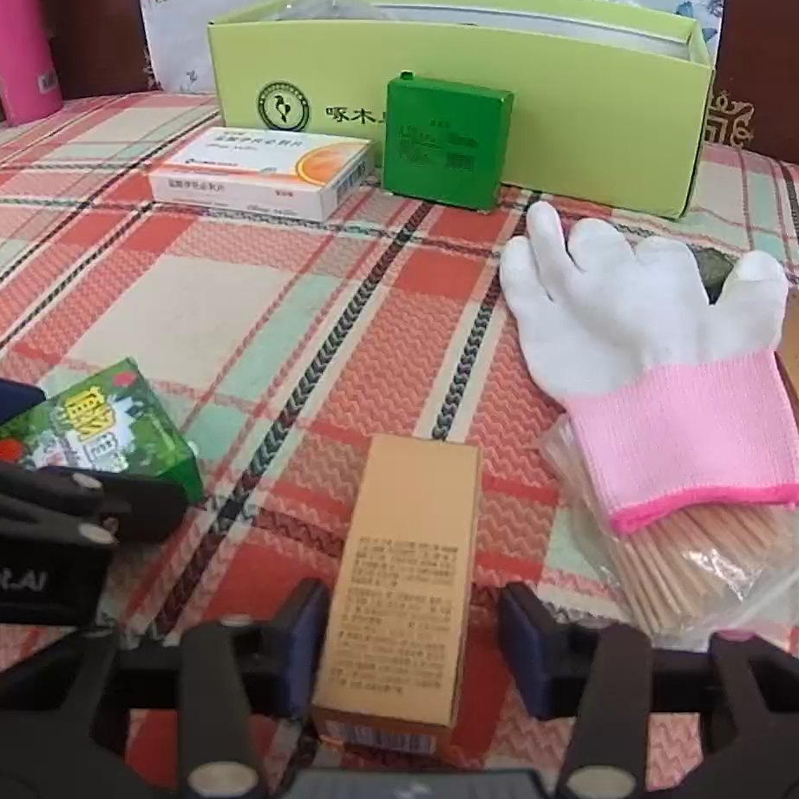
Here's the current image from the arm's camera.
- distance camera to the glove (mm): 200
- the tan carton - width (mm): 28
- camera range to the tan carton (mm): 133
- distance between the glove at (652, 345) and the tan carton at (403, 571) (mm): 120
